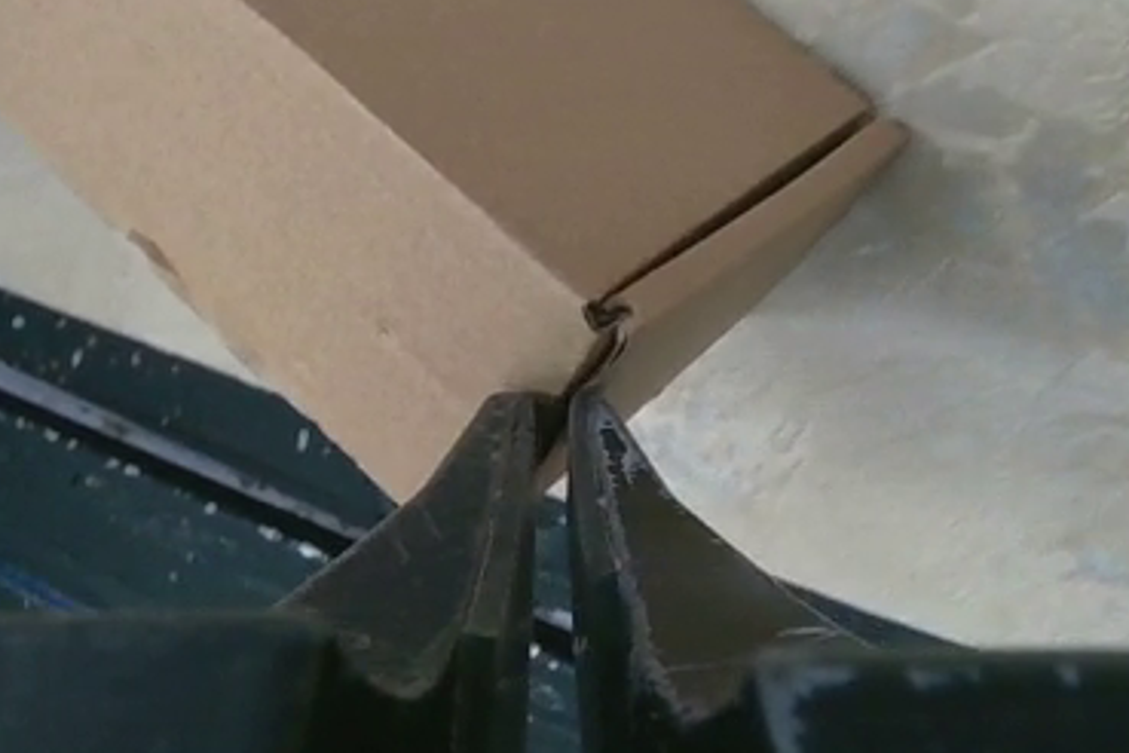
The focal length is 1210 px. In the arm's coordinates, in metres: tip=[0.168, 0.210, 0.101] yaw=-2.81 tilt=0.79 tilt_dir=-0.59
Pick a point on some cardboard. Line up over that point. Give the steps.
Cardboard: pixel (411, 111)
Spot straight below the gripper: (668, 348)
Error right in the image ≈ -0.021 m
Error up in the image ≈ 0.036 m
Image right, in the arm's axes = (cos(yaw), sin(yaw)) = (cos(-2.81), sin(-2.81)) = (-0.946, -0.326)
Image up, in the arm's axes = (-sin(yaw), cos(yaw)) = (0.326, -0.946)
Move = error right * image right + error up * image up = -0.021 * (-0.946, -0.326) + 0.036 * (0.326, -0.946) = (0.032, -0.027) m
Target = tip + move = (0.168, 0.210) + (0.032, -0.027) = (0.200, 0.183) m
Length of the move = sqrt(0.032^2 + (-0.027)^2) = 0.042 m
Lined up before moving (within 0.02 m)? 0.042 >= 0.02, so no
